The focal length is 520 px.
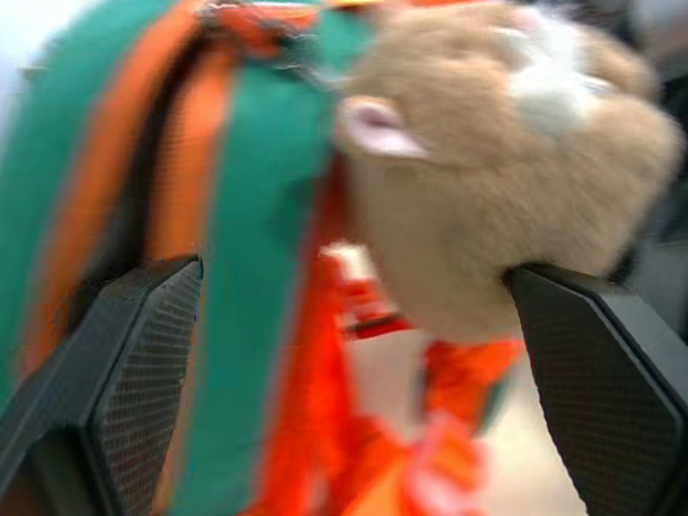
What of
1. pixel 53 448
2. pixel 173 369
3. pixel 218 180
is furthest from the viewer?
pixel 218 180

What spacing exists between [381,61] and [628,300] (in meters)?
0.072

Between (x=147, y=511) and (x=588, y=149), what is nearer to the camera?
(x=147, y=511)

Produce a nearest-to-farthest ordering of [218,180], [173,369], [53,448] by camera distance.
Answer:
[53,448], [173,369], [218,180]

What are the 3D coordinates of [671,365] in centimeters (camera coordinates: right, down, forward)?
(4.1, 1.3, 6.6)

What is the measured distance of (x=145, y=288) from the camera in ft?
0.249

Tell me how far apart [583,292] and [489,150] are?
0.113 feet

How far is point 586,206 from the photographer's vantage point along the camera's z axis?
0.337 feet

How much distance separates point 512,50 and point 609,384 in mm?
71

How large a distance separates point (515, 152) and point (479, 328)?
0.041m

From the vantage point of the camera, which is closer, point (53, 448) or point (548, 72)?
point (53, 448)

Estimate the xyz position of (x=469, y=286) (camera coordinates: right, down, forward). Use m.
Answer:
(0.027, 0.006, 0.113)

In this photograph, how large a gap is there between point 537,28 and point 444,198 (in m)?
0.046

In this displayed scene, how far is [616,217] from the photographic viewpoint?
0.105 m

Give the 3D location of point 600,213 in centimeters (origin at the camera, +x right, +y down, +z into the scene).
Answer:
(5.0, -0.9, 10.3)

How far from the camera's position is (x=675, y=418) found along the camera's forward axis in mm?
61

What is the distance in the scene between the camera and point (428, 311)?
12.3 centimetres

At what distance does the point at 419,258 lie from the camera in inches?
4.59

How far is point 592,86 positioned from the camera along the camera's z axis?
4.27 inches

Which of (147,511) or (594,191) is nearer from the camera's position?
(147,511)

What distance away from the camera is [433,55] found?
10.9cm

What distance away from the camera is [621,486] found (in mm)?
69
